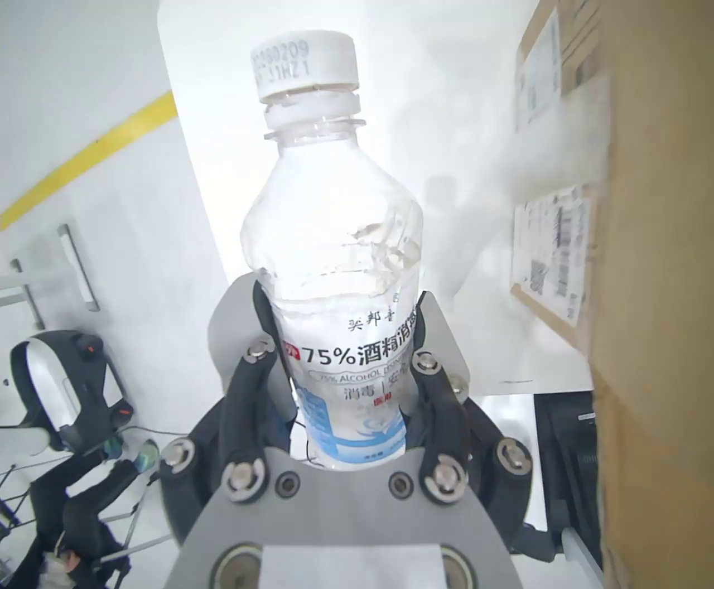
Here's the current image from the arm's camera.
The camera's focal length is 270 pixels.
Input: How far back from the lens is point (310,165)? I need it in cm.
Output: 7.7 centimetres
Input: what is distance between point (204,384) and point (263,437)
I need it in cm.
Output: 150.9 centimetres
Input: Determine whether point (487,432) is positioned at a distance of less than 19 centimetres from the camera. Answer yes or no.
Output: yes
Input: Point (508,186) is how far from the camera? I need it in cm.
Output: 26.1 centimetres
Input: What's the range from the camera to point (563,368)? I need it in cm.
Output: 29.4 centimetres
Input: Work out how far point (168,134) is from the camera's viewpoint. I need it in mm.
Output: 1010 millimetres
